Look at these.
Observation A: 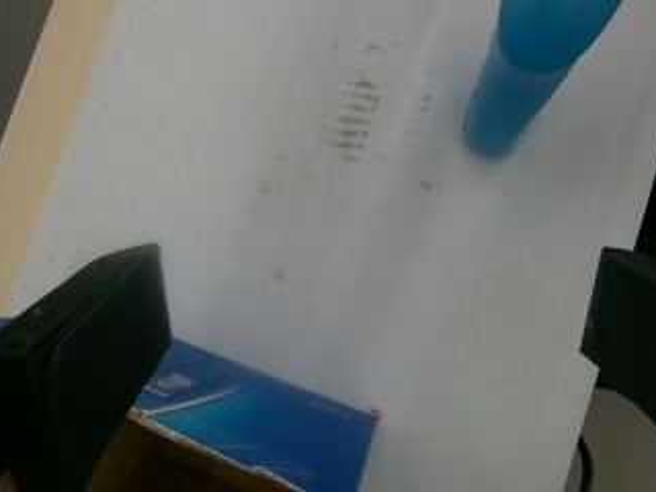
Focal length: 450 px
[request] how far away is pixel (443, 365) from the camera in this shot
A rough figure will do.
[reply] Roughly 35 centimeters.
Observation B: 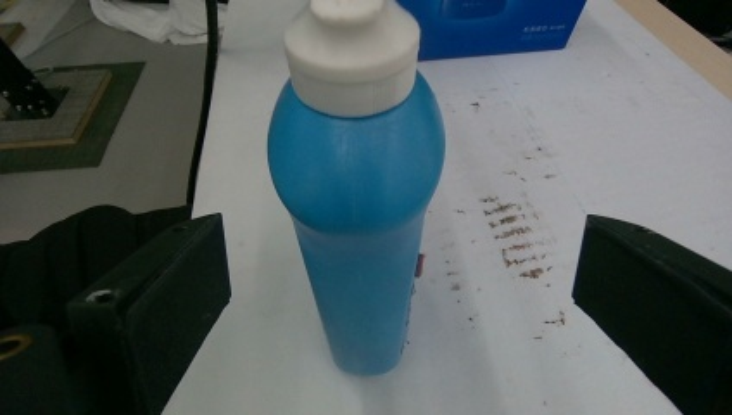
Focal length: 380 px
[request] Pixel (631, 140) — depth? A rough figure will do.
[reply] Roughly 33 centimeters.
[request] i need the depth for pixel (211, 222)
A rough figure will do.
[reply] Roughly 9 centimeters.
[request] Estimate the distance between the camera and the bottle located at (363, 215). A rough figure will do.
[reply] Roughly 10 centimeters.
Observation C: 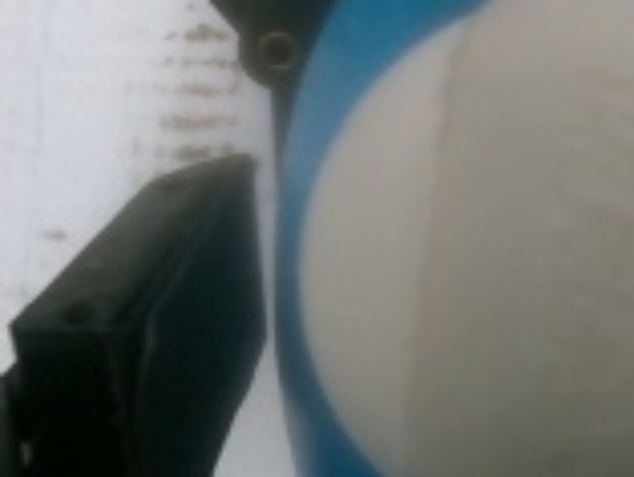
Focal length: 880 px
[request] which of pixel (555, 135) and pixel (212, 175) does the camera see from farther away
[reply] Pixel (212, 175).
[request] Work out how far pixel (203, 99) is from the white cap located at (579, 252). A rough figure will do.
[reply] Roughly 31 centimeters.
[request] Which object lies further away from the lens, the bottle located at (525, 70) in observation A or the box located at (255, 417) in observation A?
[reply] The box.
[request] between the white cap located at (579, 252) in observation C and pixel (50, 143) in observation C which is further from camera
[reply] Pixel (50, 143) in observation C.
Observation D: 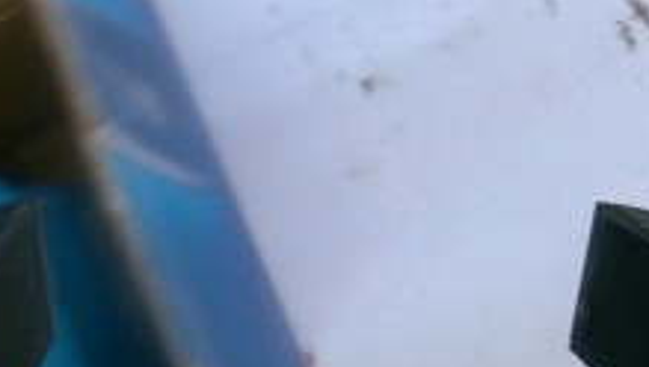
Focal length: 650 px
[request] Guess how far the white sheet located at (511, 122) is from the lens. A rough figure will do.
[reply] Roughly 31 centimeters.
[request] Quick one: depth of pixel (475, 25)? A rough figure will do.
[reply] Roughly 31 centimeters.
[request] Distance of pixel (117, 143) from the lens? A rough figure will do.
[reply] Roughly 16 centimeters.
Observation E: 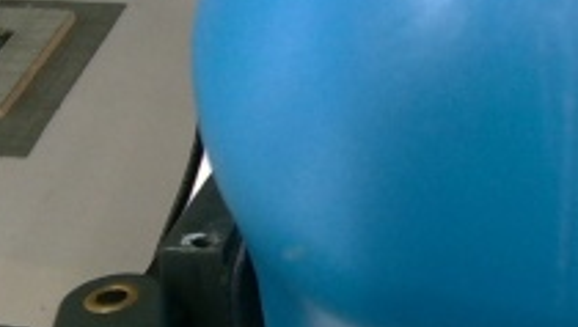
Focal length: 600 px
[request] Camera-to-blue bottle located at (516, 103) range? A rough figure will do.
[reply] Roughly 4 centimeters.
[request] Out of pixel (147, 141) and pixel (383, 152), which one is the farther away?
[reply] Pixel (147, 141).
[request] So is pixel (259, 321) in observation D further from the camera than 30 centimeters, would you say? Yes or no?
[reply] No.
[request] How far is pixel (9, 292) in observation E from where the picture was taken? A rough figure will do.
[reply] Roughly 114 centimeters.
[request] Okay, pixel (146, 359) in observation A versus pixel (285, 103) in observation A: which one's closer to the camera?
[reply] Pixel (146, 359) in observation A.
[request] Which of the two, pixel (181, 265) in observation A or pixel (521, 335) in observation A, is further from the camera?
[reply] Pixel (181, 265) in observation A.
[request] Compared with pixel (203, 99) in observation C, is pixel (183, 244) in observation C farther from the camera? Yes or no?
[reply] No.
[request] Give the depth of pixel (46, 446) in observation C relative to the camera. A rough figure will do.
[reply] Roughly 9 centimeters.
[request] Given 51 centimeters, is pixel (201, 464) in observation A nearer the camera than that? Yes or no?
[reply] Yes.
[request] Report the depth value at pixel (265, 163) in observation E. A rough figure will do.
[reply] Roughly 5 centimeters.
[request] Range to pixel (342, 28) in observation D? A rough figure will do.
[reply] Roughly 31 centimeters.
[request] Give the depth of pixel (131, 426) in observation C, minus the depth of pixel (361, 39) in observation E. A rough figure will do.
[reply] 4 centimeters.
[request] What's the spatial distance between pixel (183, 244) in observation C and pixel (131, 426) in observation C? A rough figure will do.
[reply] Roughly 2 centimeters.
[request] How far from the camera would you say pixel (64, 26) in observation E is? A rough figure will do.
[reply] Roughly 166 centimeters.
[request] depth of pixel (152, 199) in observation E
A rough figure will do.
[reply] Roughly 126 centimeters.
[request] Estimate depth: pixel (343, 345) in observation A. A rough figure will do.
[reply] Roughly 36 centimeters.
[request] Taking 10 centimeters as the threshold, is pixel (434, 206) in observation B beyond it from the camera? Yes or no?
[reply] Yes.
